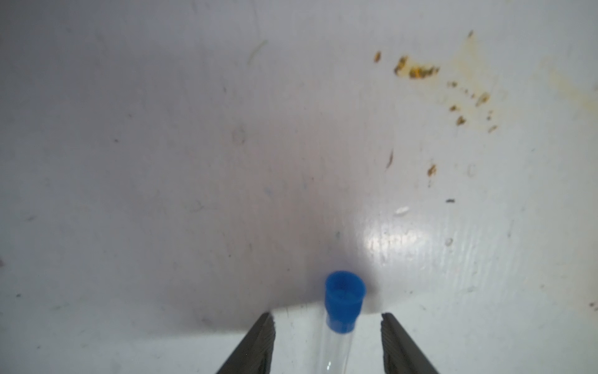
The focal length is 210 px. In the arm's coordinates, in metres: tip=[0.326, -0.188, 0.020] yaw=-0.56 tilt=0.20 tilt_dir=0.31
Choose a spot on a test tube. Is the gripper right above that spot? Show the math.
Test tube: at (345, 287)
Going straight down, the gripper lands at: (311, 308)
Gap right in the picture: about 0.014 m
Gap up in the picture: about 0.013 m
Picture right, in the arm's axes = (cos(yaw), sin(yaw)) = (cos(-0.56), sin(-0.56)) = (0.847, -0.531)
Picture up, in the arm's axes = (-sin(yaw), cos(yaw)) = (0.531, 0.847)
Move = gap right * picture right + gap up * picture up = 0.014 * (0.847, -0.531) + 0.013 * (0.531, 0.847) = (0.019, 0.004) m
Target = tip + move = (0.326, -0.188) + (0.019, 0.004) = (0.345, -0.184) m
Length of the move = sqrt(0.019^2 + 0.004^2) = 0.019 m
Lined up (within 0.02 m)? 0.019 < 0.02, so yes
